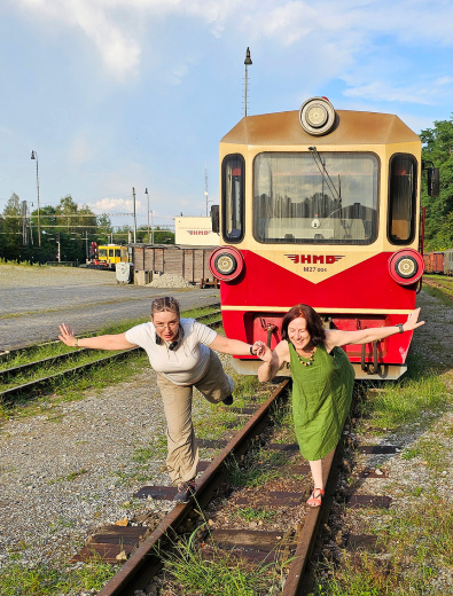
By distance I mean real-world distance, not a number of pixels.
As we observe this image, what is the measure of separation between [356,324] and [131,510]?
3.41 meters

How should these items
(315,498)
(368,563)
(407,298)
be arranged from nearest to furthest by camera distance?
(368,563), (315,498), (407,298)

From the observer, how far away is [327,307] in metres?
7.10

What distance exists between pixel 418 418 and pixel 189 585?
4.18 m

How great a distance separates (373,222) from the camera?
277 inches

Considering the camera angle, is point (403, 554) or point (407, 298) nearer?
point (403, 554)

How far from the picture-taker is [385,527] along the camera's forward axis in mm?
4205

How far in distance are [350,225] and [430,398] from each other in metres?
2.47

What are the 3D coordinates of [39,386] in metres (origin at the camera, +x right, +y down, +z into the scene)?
(-2.54, 1.23, 9.04)

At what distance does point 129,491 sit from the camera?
514 cm

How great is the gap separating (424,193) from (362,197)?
4.40 feet

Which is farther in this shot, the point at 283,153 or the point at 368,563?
the point at 283,153

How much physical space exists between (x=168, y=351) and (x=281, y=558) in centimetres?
147

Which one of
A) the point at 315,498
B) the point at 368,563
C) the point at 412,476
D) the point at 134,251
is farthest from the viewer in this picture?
the point at 134,251

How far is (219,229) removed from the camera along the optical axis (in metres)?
7.50

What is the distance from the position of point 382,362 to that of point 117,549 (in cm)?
404

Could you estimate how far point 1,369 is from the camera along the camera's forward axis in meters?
10.2

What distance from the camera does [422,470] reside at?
533 centimetres

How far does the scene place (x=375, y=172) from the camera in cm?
707

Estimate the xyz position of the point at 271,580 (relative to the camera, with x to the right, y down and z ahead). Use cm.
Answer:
(25, 159, 352)

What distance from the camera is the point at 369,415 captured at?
23.5ft

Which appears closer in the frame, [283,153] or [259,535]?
[259,535]

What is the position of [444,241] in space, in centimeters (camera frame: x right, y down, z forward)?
(2502, -651, 7143)
